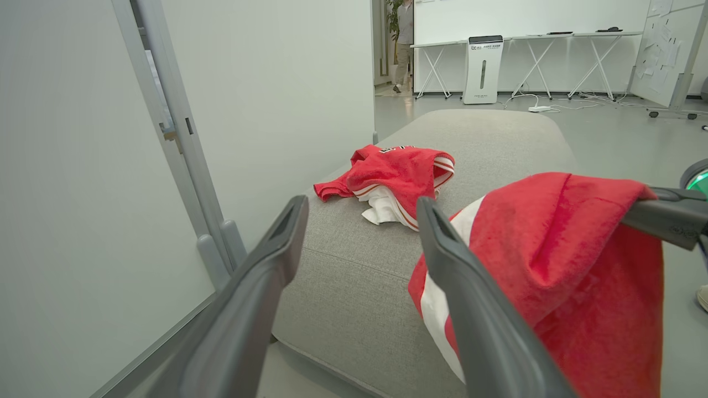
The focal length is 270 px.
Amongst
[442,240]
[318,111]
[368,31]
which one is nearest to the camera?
[442,240]

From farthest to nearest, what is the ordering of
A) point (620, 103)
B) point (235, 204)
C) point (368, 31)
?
point (620, 103) → point (368, 31) → point (235, 204)

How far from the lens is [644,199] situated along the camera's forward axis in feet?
0.480

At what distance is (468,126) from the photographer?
82.3 centimetres

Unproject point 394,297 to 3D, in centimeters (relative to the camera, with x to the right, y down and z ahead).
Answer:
(5.1, 13.4, 34.1)

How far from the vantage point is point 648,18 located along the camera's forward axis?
99.58 inches

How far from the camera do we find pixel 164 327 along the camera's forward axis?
57.5cm

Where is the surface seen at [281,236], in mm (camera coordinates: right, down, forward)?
(-22, 14, 82)

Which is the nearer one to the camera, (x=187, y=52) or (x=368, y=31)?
(x=187, y=52)

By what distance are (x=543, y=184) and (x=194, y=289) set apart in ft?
2.342

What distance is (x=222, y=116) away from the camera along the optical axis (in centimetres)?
63.8

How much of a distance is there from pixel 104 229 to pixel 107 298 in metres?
0.128

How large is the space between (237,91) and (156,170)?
0.268 meters

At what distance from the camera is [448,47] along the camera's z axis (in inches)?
142.78

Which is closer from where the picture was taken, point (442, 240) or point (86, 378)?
point (442, 240)

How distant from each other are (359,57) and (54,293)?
1199 mm

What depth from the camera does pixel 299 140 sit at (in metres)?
0.903

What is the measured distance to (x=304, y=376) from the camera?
1.805 feet

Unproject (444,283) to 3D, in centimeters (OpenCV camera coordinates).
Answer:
(2.8, 2.9, 8.3)

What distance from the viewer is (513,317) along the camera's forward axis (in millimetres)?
62

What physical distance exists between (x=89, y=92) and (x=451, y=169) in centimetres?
57.7

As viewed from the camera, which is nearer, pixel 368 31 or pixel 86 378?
pixel 86 378

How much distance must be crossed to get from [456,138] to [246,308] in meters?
0.740
